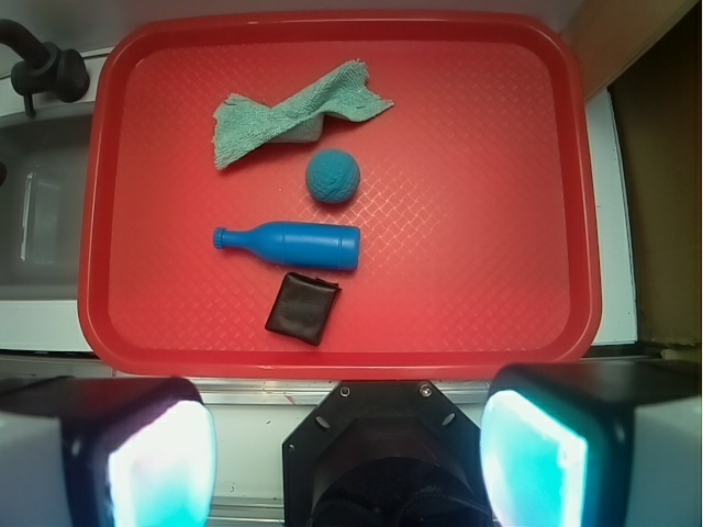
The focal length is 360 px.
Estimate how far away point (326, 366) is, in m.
0.27
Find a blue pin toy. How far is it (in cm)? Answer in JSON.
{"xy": [291, 244], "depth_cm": 26.6}
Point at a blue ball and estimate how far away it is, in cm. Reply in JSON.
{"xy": [331, 177], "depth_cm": 25.9}
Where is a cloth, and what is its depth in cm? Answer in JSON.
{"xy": [289, 121], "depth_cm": 27.6}
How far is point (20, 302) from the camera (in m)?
0.31
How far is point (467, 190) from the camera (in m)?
0.29
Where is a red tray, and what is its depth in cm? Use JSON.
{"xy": [570, 166], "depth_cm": 28.4}
